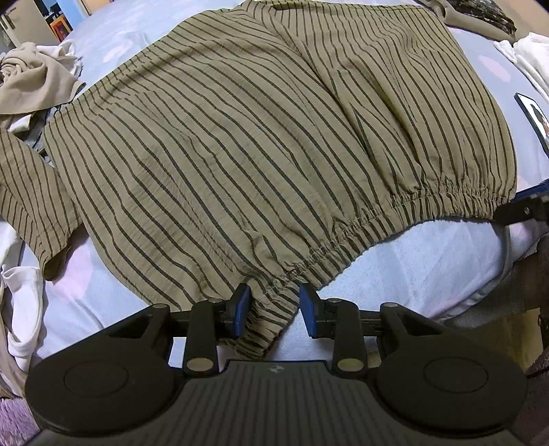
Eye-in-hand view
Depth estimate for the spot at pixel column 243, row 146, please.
It's about 17.2 cm away.
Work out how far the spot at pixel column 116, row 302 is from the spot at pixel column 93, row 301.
I get 3.0 cm.
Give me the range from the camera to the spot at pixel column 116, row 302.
Estimated at 17.0 cm.
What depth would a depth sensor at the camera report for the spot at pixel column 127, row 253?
About 15.8 cm.
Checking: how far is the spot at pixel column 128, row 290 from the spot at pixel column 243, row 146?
About 14.2 cm, straight-line.
